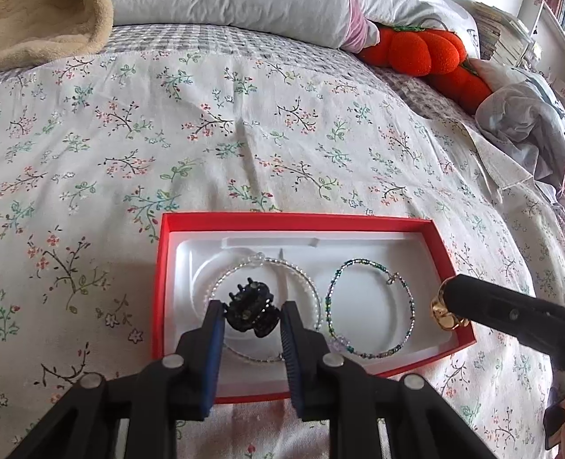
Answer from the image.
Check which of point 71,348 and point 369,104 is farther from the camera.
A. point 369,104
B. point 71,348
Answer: A
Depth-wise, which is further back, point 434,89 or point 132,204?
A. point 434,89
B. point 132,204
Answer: A
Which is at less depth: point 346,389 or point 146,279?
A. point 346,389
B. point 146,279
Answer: A
